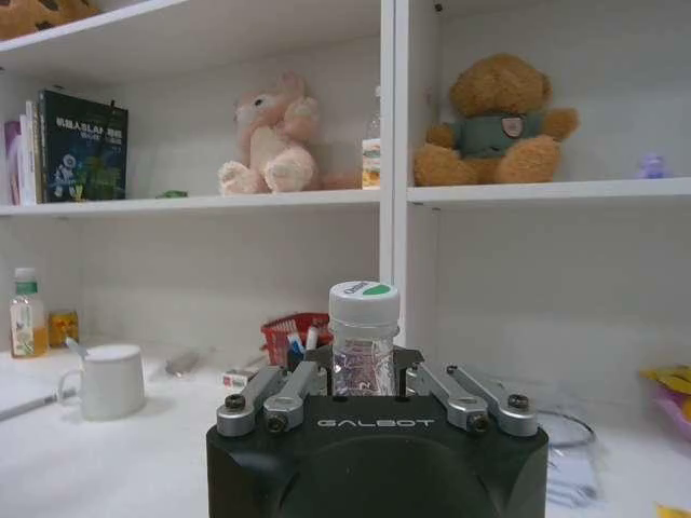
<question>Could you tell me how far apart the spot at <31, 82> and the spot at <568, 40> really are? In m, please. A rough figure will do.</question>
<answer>1.21 m.</answer>
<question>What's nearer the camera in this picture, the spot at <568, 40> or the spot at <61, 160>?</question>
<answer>The spot at <568, 40>.</answer>
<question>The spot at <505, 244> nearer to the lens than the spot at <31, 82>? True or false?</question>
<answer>True.</answer>
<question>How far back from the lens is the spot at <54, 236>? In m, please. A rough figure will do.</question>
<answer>1.12 m.</answer>
